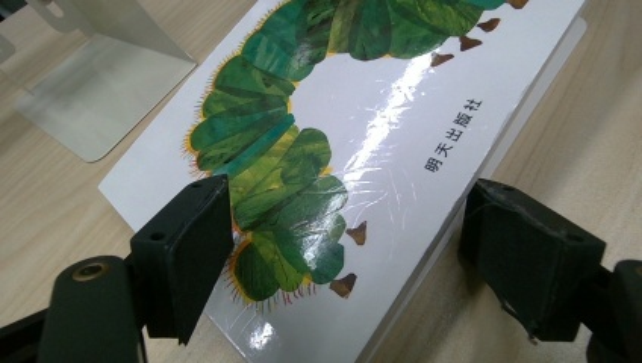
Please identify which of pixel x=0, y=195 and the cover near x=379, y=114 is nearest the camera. the cover near x=379, y=114
